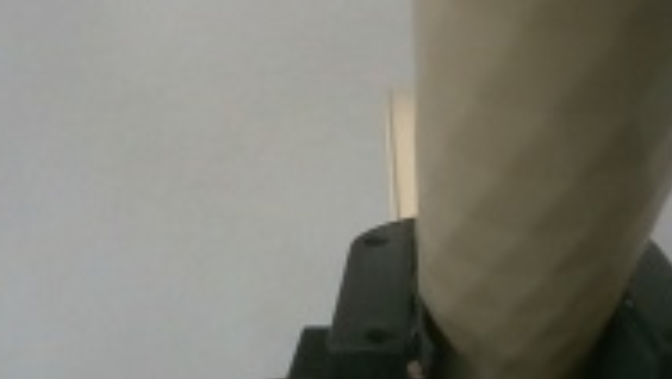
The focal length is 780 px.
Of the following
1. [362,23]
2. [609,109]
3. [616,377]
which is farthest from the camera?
[362,23]

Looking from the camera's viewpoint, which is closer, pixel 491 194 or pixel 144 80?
pixel 491 194

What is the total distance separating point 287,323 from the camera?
0.771 feet

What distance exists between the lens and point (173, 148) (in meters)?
0.29

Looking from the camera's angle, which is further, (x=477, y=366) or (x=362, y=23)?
(x=362, y=23)

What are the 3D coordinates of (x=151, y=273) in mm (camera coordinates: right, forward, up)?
(-58, 257, -28)

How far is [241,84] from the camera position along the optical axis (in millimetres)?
299

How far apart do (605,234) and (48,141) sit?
0.27m

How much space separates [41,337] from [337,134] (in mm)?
117

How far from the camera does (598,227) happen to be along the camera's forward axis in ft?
0.21

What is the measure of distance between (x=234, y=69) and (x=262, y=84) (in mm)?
15

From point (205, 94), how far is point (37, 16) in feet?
0.33

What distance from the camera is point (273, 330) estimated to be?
9.24 inches

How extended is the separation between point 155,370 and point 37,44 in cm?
16.7

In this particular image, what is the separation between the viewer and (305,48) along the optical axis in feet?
0.99

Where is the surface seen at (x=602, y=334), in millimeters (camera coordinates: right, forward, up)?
(30, 85, -16)

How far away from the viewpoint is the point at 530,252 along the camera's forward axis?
0.07 meters

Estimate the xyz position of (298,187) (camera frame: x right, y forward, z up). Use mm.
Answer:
(-12, 264, 0)

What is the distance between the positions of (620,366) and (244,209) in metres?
0.19

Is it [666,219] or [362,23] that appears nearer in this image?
[666,219]

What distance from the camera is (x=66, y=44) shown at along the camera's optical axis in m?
0.34

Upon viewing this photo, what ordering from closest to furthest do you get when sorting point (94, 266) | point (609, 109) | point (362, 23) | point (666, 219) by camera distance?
point (609, 109), point (666, 219), point (94, 266), point (362, 23)

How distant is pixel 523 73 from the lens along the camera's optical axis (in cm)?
5.2
